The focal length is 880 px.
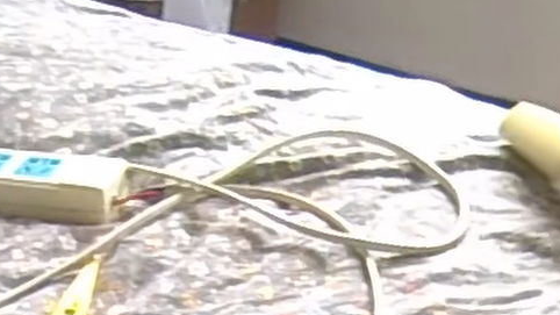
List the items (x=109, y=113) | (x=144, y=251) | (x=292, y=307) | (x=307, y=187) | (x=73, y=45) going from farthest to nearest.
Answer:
(x=73, y=45) > (x=109, y=113) > (x=307, y=187) > (x=144, y=251) > (x=292, y=307)

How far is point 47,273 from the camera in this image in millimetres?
591

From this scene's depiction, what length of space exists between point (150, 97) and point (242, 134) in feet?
0.355

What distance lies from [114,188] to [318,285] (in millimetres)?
197

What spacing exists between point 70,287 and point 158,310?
0.067 meters

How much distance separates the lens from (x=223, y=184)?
66.2 cm

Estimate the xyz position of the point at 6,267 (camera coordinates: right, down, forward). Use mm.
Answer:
(-187, 76, 590)

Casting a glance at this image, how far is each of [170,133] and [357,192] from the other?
0.181 meters

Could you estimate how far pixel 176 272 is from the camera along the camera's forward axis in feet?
1.926

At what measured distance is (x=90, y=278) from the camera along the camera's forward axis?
0.586m

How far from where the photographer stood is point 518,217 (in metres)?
0.620

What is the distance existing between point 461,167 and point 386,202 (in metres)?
0.091

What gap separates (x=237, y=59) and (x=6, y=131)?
0.785 ft

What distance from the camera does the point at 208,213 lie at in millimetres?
650

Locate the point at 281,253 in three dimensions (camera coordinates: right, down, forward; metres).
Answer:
(0.001, 0.064, 0.588)

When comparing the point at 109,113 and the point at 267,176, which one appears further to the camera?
the point at 109,113

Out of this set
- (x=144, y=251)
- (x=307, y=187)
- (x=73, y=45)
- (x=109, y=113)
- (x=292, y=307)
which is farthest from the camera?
(x=73, y=45)

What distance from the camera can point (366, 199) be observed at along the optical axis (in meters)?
0.642

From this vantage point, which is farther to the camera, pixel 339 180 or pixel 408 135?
pixel 408 135

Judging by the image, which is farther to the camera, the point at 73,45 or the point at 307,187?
the point at 73,45

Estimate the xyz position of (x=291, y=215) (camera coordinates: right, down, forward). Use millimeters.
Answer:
(8, 41, 619)

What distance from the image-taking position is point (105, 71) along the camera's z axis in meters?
0.839

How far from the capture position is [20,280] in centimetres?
58.1
